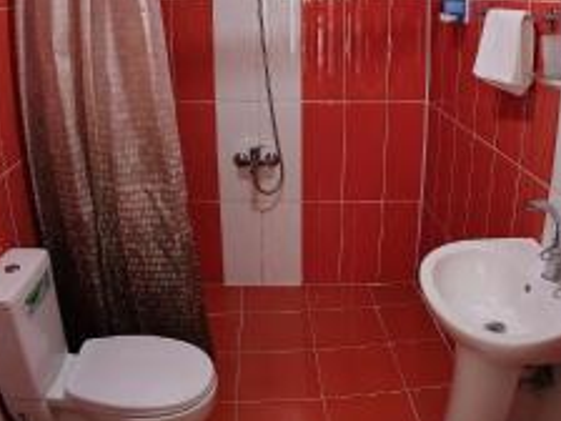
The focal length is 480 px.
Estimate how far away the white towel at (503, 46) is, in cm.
153.9
